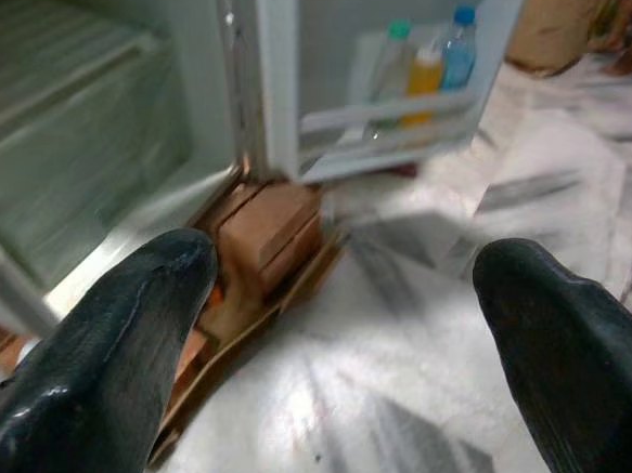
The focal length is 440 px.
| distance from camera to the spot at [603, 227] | 1035mm |
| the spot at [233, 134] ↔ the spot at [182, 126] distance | 85mm |
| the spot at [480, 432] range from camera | 734mm |
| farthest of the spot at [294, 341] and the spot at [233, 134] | The spot at [294, 341] |
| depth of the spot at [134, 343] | 65mm |
